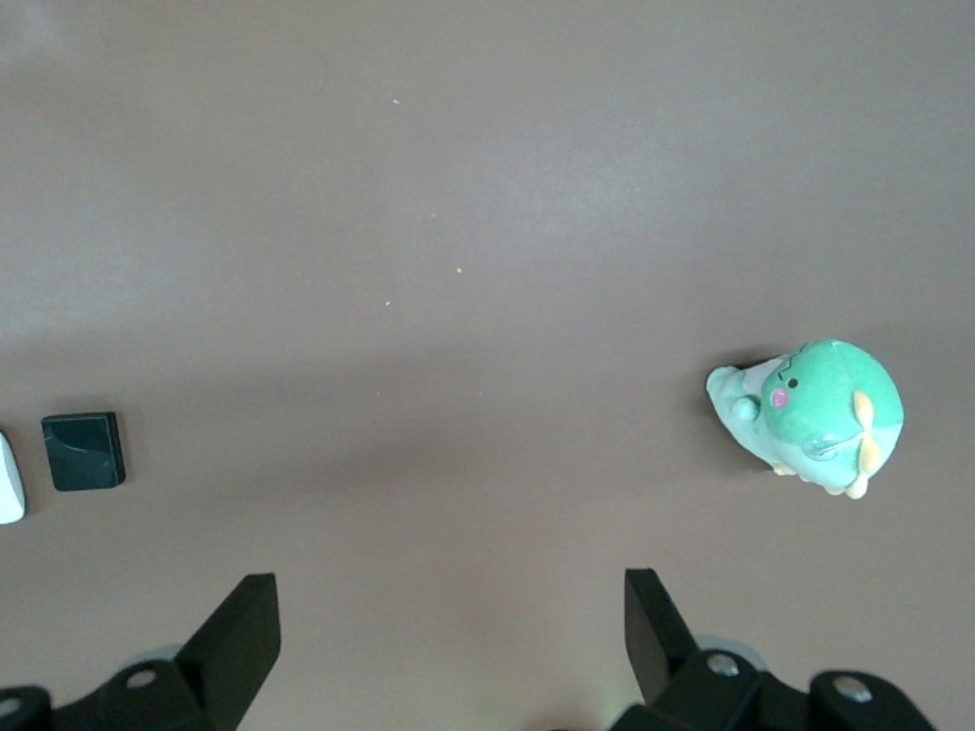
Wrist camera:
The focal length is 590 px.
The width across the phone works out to 3.1 in.
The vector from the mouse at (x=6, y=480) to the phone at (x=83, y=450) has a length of 3.9 in.
